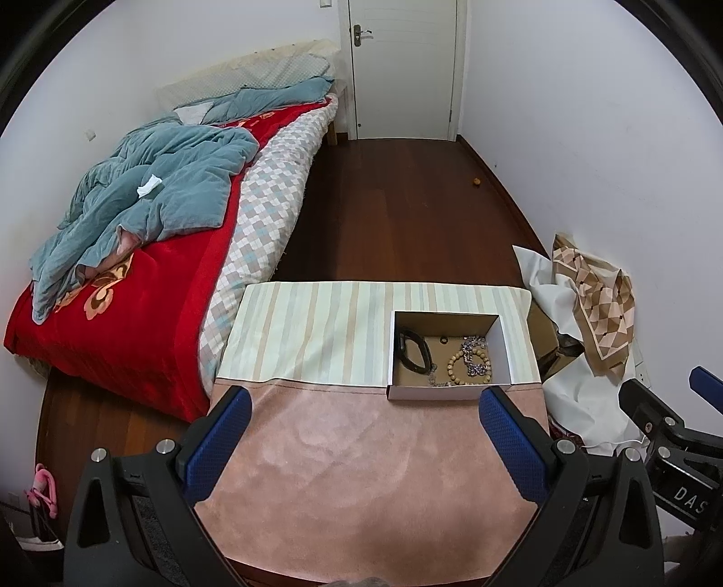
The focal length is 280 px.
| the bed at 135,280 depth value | 50 cm |
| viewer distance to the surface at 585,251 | 81 cm |
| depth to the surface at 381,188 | 156 cm |
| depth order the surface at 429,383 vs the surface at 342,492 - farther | the surface at 429,383 |
